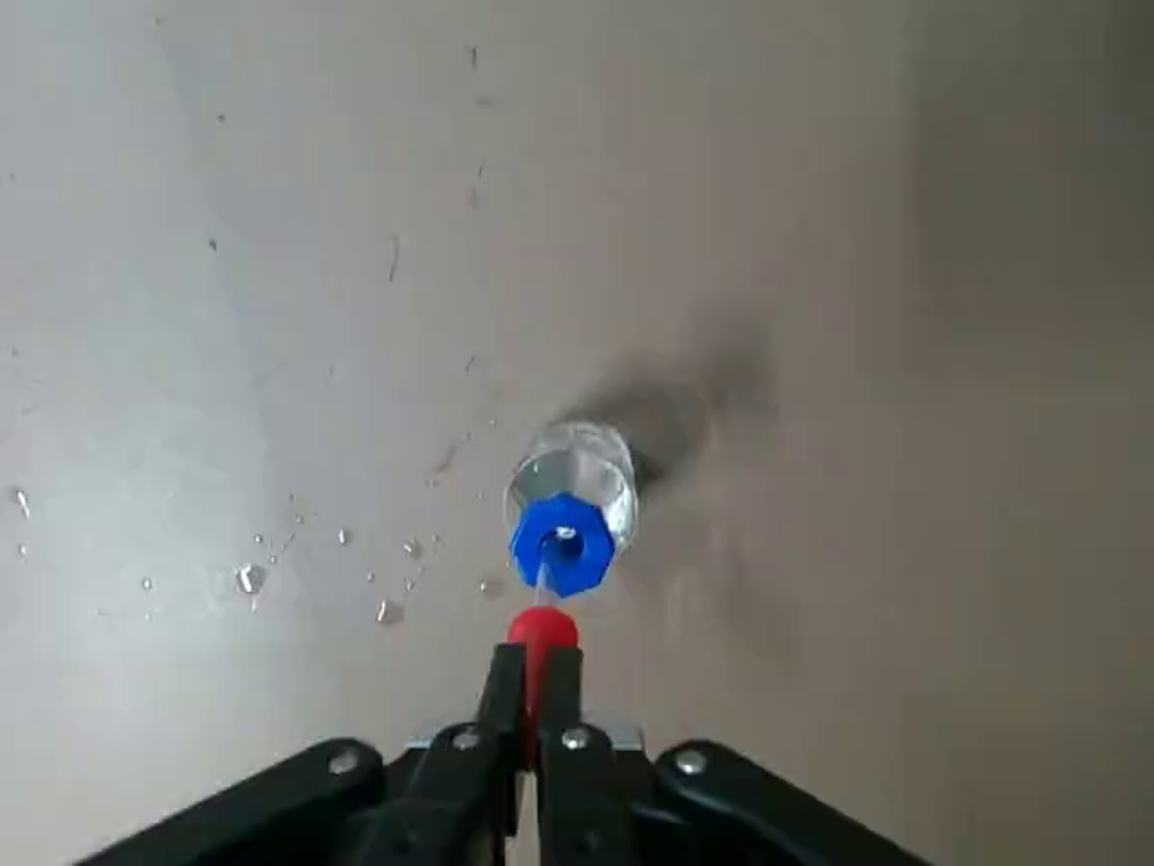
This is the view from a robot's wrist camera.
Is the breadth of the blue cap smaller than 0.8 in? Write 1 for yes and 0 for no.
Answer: 0
